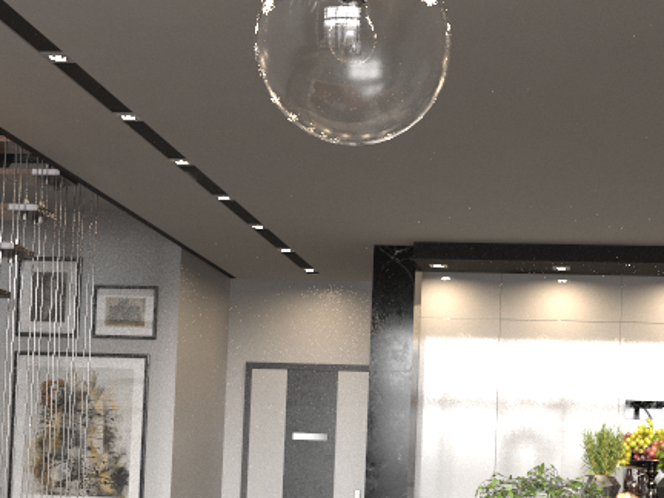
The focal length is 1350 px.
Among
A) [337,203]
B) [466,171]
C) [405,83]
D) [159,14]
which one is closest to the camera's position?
[405,83]

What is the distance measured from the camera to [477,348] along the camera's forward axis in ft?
27.1

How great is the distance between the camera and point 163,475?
328 inches

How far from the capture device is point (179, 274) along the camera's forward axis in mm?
8548

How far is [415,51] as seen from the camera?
1596 millimetres

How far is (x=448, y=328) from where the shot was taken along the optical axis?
831 centimetres

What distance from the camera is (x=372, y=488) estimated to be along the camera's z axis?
789 cm

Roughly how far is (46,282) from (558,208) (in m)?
3.47

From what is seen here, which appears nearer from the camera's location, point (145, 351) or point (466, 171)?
point (466, 171)

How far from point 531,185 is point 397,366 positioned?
1948 mm

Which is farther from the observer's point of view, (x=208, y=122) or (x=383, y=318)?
(x=383, y=318)

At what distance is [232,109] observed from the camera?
544cm

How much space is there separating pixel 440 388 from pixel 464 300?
56 cm

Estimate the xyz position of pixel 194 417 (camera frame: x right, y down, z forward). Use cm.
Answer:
(-90, 110, 883)

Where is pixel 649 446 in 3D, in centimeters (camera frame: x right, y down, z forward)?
(129, 79, 534)

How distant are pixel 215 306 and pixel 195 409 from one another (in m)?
0.82

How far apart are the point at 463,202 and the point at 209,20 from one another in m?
2.67

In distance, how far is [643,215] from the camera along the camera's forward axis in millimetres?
6947

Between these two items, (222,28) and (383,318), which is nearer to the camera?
(222,28)

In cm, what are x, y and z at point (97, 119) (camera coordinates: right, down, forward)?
(-94, -51, 569)

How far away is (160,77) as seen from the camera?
5.08m

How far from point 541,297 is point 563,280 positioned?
17 centimetres

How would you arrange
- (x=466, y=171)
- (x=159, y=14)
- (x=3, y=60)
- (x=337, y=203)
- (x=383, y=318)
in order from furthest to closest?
(x=383, y=318) → (x=337, y=203) → (x=466, y=171) → (x=3, y=60) → (x=159, y=14)
